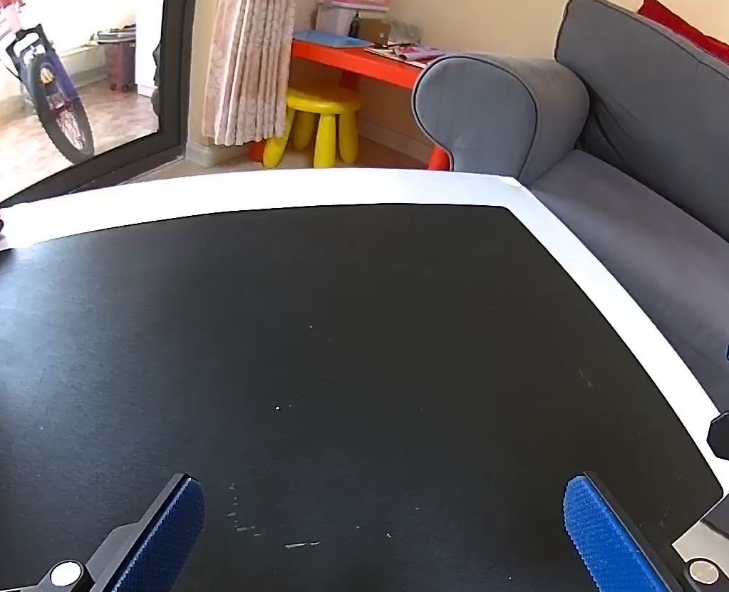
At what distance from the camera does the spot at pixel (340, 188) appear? 51.9 centimeters.
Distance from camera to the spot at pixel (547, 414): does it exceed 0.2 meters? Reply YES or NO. YES
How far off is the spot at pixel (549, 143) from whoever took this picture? That's 72.5 centimeters.
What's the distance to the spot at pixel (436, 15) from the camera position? Depth: 137.8 centimeters.
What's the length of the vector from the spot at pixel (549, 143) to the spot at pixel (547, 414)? About 59.4 centimeters apart.
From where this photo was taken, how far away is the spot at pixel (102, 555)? It's roughly 6.6 centimeters from the lens.
